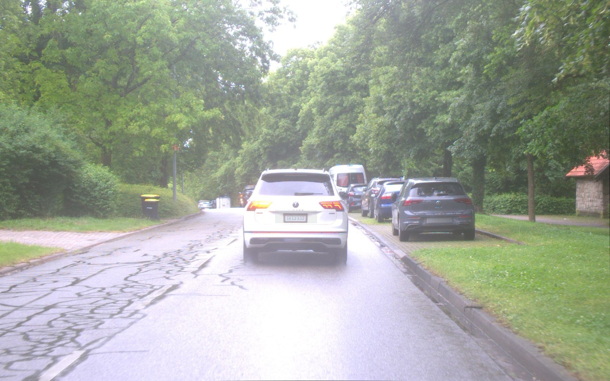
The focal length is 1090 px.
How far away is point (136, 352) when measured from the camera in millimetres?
9293

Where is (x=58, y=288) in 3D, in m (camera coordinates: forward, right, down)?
(15.74, -3.53, 1.46)

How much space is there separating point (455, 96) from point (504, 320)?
38.1 metres

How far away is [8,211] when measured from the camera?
109ft

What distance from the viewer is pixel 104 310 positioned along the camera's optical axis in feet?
42.4

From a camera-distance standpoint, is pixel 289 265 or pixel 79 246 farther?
pixel 79 246

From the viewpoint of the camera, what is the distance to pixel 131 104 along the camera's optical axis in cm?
4777

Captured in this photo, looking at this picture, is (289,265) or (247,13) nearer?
(289,265)

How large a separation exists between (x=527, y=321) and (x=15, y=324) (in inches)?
213

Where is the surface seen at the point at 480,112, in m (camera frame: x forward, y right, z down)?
(42.26, 6.89, -2.87)

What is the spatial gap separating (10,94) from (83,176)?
430cm

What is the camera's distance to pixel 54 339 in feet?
33.7

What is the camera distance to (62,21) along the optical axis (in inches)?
1790

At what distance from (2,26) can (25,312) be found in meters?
35.1

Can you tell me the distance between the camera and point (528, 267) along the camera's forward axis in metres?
16.1

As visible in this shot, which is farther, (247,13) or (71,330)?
(247,13)

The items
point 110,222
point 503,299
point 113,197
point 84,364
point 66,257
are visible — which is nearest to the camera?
point 84,364

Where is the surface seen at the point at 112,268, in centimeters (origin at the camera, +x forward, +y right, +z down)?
(1907, -333, 142)

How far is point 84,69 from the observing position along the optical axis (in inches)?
2112

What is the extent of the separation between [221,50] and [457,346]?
36.2 m

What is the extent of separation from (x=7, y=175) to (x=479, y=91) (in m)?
18.3

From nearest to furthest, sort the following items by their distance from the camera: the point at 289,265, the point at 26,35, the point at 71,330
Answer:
1. the point at 71,330
2. the point at 289,265
3. the point at 26,35

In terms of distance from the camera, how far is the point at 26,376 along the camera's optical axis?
27.7ft
